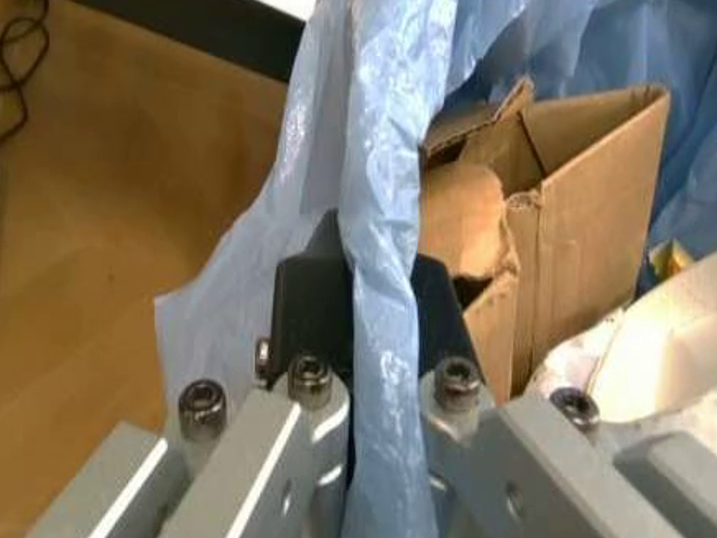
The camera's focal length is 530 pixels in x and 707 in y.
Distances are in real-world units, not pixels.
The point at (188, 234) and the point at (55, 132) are 31.8 cm apart.
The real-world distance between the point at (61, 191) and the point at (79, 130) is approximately 13.1 cm.
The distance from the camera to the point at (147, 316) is 97.1 cm.
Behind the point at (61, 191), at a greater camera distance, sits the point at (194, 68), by 32.5 cm.
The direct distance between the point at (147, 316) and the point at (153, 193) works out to 23.9 cm.
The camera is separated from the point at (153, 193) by 110.9 cm.
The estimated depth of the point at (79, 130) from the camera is 107.6 cm.
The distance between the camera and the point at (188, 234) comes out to 111.1 cm.
